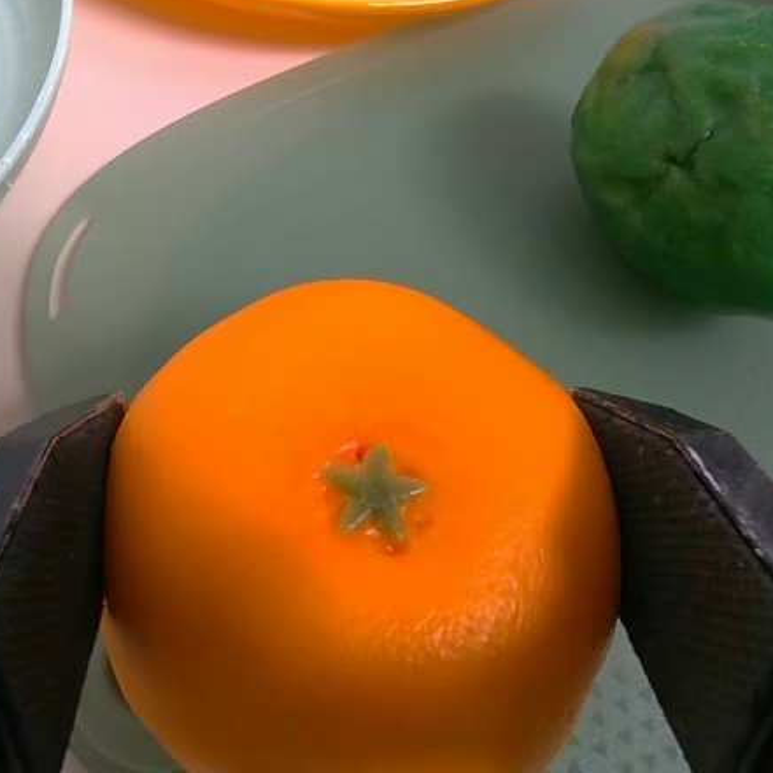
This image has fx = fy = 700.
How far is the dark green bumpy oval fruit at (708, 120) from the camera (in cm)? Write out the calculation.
True span ≈ 5.7 cm
Opposite edges: (708, 4), (708, 305)
Span in pixels = 305 - 4 = 301 px
Depth = focal length · true span / span in pixels = 700 · 5.7 / 301 = 13.3 cm
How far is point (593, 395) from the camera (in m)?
0.09
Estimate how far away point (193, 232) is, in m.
0.16
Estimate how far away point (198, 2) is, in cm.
18.6
